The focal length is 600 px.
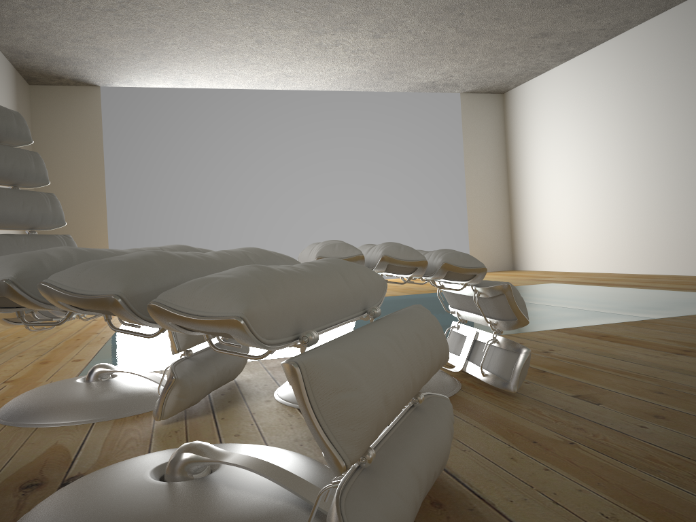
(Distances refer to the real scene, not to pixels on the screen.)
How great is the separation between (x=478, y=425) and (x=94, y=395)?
1036 mm

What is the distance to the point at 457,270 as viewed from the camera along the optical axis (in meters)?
1.55

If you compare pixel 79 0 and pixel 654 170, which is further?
pixel 654 170

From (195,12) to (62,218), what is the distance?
3.44m

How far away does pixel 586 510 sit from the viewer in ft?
2.96

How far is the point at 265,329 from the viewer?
0.68 m

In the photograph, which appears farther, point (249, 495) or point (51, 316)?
point (51, 316)

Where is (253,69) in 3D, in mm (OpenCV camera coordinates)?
(-1036, -1907, 6631)

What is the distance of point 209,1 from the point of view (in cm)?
481

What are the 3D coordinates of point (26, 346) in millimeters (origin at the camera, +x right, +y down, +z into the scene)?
(-1675, 542, 3136)

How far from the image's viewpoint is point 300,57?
6306 mm

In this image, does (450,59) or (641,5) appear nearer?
(641,5)

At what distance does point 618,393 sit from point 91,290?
1357 millimetres

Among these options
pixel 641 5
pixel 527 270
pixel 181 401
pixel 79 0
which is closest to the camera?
pixel 181 401

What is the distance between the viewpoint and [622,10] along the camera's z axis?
18.0 ft

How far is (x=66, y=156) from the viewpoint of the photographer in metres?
6.81

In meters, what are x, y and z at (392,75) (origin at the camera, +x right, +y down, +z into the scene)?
(0.53, -1.99, 7.14)

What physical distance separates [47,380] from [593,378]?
1850mm

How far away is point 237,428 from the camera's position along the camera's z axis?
1434 mm

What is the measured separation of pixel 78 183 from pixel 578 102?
5.75 metres

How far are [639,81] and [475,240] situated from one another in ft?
9.73

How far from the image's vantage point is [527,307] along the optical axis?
11.9 ft

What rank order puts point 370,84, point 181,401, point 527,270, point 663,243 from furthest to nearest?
point 527,270, point 370,84, point 663,243, point 181,401
